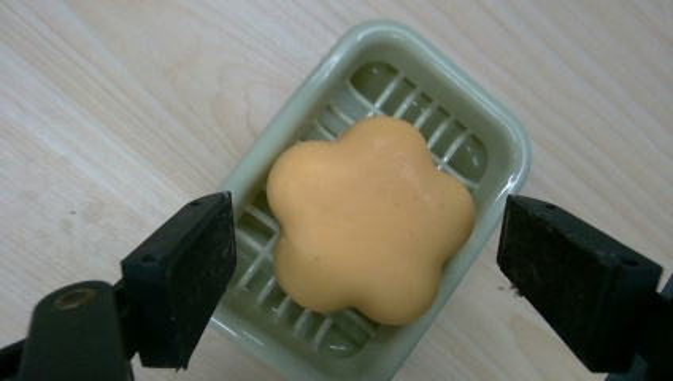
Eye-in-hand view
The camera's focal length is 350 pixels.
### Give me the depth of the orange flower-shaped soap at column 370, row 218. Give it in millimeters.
Around 104 millimeters

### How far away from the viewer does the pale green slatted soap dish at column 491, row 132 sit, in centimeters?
Around 13.1 centimeters

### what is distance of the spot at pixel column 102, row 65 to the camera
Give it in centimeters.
Around 13.8 centimeters

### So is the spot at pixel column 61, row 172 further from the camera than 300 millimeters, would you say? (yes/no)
No

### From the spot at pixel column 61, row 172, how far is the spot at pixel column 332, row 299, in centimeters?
Around 11.7 centimeters

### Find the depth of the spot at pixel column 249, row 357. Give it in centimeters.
Around 14.2 centimeters

